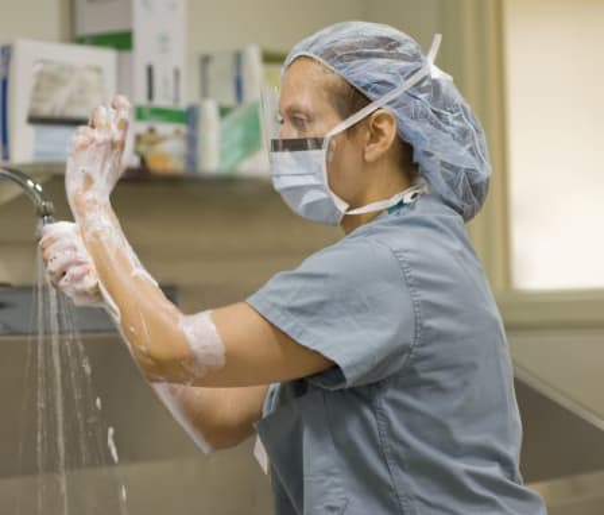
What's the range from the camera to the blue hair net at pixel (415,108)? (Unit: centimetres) 180.3
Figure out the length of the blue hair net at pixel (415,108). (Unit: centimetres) 28.0
